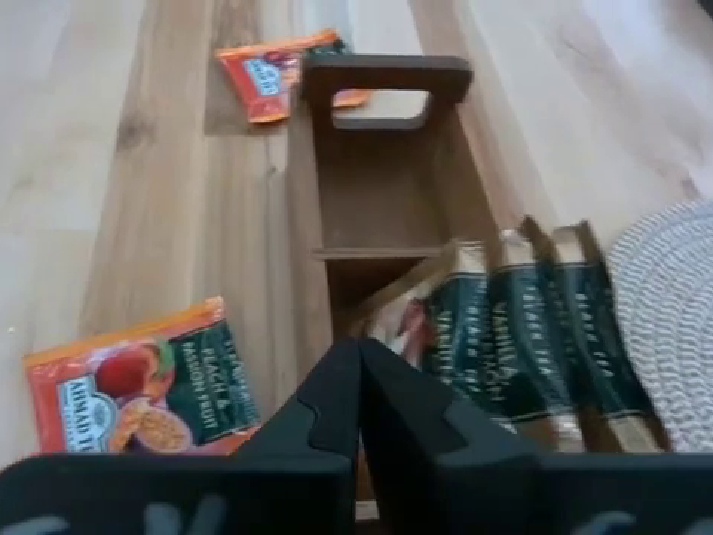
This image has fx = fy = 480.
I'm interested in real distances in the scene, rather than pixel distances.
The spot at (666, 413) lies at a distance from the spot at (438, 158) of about 5.3 inches.
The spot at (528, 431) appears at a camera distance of 4.7 inches.
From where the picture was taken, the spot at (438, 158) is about 8.5 inches away.
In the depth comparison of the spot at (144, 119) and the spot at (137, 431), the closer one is the spot at (137, 431).
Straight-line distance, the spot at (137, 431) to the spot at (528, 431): 4.9 inches.
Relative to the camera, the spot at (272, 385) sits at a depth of 7.1 inches.
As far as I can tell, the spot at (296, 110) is 7.4 inches from the camera.
